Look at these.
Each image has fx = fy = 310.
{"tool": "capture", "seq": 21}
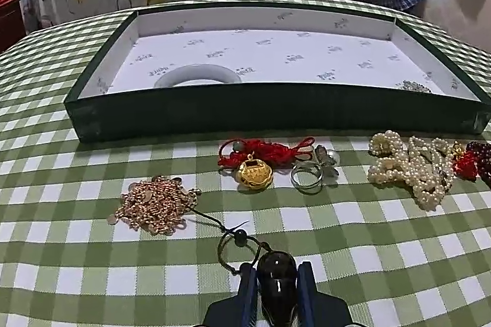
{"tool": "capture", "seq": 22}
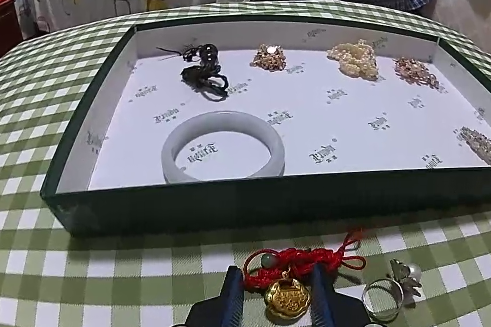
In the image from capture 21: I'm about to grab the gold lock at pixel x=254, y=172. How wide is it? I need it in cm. 1.9 centimeters.
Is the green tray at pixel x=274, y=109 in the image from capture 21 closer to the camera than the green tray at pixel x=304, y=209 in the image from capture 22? No.
